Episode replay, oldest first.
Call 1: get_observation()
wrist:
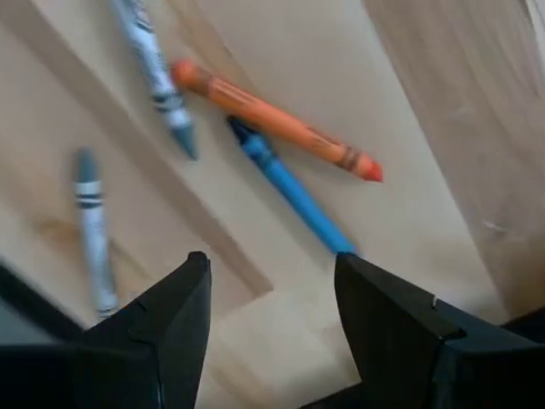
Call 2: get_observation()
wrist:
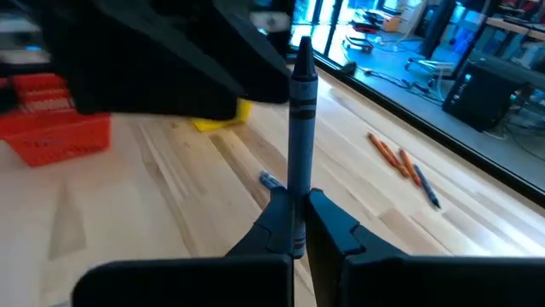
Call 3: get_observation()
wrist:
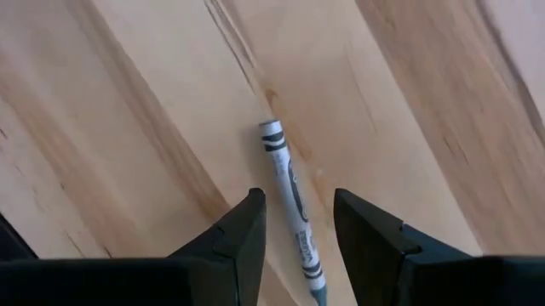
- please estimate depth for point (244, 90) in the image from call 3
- The camera sees point (244, 90) in the image from call 3 at a depth of 11 centimeters.
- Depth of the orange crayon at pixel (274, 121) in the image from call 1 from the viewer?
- Relative to the camera, the orange crayon at pixel (274, 121) in the image from call 1 sits at a depth of 13 centimeters.
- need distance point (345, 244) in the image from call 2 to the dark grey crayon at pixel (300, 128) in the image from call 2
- The Euclidean distance from point (345, 244) in the image from call 2 to the dark grey crayon at pixel (300, 128) in the image from call 2 measures 4 centimeters.
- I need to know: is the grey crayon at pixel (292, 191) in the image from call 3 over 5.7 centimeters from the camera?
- yes
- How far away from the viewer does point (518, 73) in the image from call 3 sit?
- The camera sees point (518, 73) in the image from call 3 at a depth of 11 centimeters.
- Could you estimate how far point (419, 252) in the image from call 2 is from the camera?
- Point (419, 252) in the image from call 2 sits 33 centimeters from the camera.
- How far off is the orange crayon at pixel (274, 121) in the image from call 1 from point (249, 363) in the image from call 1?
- The actual distance between point (249, 363) in the image from call 1 and the orange crayon at pixel (274, 121) in the image from call 1 is close to 14 centimeters.
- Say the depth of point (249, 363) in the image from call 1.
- From where the picture was taken, point (249, 363) in the image from call 1 is about 20 centimeters away.
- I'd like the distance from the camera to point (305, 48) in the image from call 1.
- The distance between the lens and point (305, 48) in the image from call 1 is 13 centimeters.
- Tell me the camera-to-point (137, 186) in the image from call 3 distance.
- Point (137, 186) in the image from call 3 appears at a camera distance of 12 centimeters.
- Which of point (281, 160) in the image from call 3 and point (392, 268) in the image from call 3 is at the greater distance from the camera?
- Between point (281, 160) in the image from call 3 and point (392, 268) in the image from call 3, the object deeper in the scene is point (281, 160) in the image from call 3.
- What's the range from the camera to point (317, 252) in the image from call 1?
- The distance from the camera to point (317, 252) in the image from call 1 is 17 centimeters.
